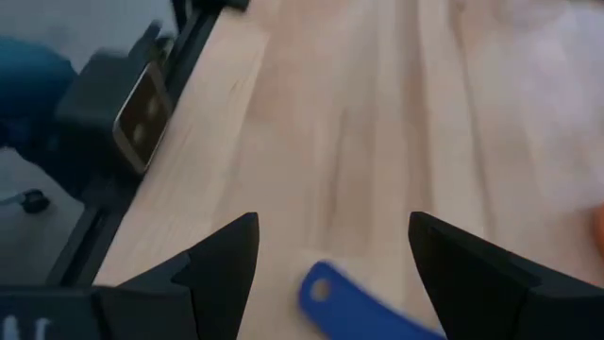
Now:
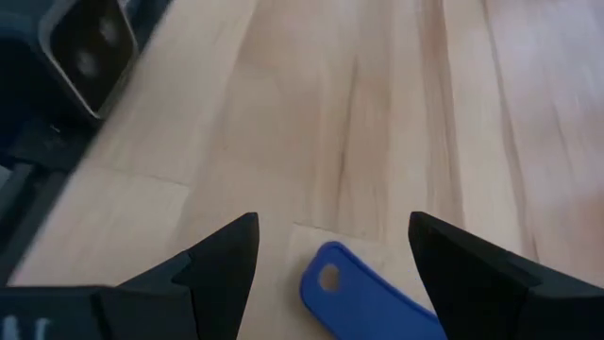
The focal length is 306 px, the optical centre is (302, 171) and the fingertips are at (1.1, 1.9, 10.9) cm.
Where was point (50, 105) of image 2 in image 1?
[112, 167]
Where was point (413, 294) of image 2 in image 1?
[395, 303]
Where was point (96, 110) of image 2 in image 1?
[143, 167]
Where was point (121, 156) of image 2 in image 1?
[160, 199]
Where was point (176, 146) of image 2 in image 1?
[201, 189]
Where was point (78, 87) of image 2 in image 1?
[133, 153]
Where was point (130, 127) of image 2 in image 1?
[166, 176]
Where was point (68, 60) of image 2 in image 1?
[128, 136]
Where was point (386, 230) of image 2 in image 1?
[371, 250]
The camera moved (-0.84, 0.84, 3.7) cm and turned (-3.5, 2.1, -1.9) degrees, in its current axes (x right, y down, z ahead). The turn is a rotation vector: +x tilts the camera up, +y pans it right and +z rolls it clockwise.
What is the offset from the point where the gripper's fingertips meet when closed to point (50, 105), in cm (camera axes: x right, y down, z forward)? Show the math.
Match in image 1: (112, 167)
Lens distortion: small
Without the rotation = (112, 167) rotated by (3.5, -2.1, 1.9) degrees = (96, 141)
Disparity in x = 96 - 50 = 46 px
Pixels from centre = 96 - 302 = -206 px
Depth = (focal length * move right - pixels from centre * move ahead) / disparity = (306 * (-0.84) - (-206) * 3.7) / 46 = (-257.04 - (-762.2)) / 46 = 505.16 / 46 = 11.0 cm
Right of the camera = (x - centre x) * depth / focal length = (50 - 302) * 11.0 / 306 = -9.1 cm
Down from the camera = (y - centre y) * depth / focal length = (105 - 171) * 11.0 / 306 = -2.4 cm
Offset = (right, down, depth) - fingertips = (-9.1, -2.4, 11.0) - (1.1, 1.9, 10.9) = (-10.2, -4.3, 0.1) cm
If I closed now, would that point be between the fingertips? no
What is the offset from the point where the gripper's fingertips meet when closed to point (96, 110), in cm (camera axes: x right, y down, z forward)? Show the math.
Match in image 1: (143, 167)
Lens distortion: small
Without the rotation = (143, 167) rotated by (3.5, -2.1, 1.9) degrees = (128, 142)
Disparity in x = 128 - 96 = 32 px
Pixels from centre = 128 - 302 = -174 px
Depth = (focal length * move right - pixels from centre * move ahead) / disparity = (306 * (-0.84) - (-174) * 3.7) / 32 = (-257.04 - (-643.8)) / 32 = 386.76 / 32 = 12.1 cm
Right of the camera ≈ -8.3 cm
Down from the camera ≈ -2.4 cm
Offset = (right, down, depth) - fingertips = (-8.3, -2.4, 12.1) - (1.1, 1.9, 10.9) = (-9.4, -4.3, 1.2) cm
If I closed now, would that point be between the fingertips? no
